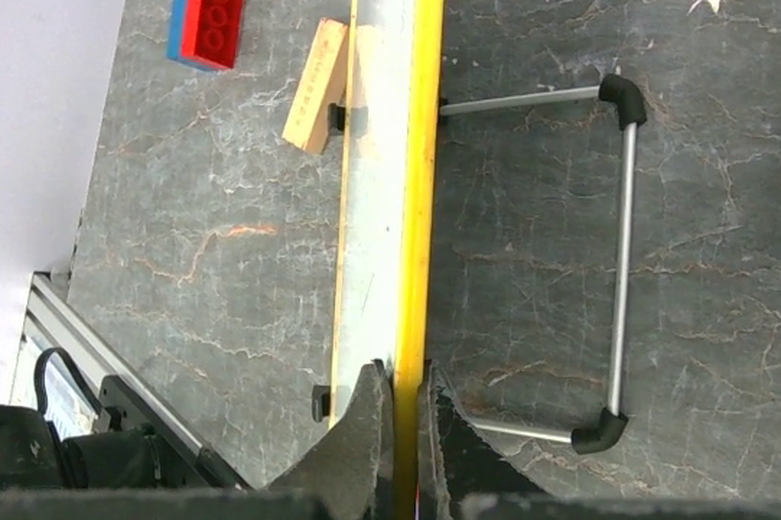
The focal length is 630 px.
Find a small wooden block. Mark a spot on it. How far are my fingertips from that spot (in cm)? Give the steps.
Where the fingertips would meet: at (408, 380), depth ≈ 15.0 cm
Small wooden block: at (322, 80), depth ≈ 36.1 cm
Forward = object depth - fingertip depth = 36.1 - 15.0 = 21.1 cm
Right of the fingertips ≈ -5.2 cm
Down from the fingertips ≈ -15.0 cm
Total distance = sqrt(forward^2 + right^2 + down^2) = sqrt(21.1^2 + (-5.2)^2 + (-15.0)^2) = 26.4 cm
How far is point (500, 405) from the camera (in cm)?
29.7
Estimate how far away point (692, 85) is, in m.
0.246
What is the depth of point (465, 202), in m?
0.313
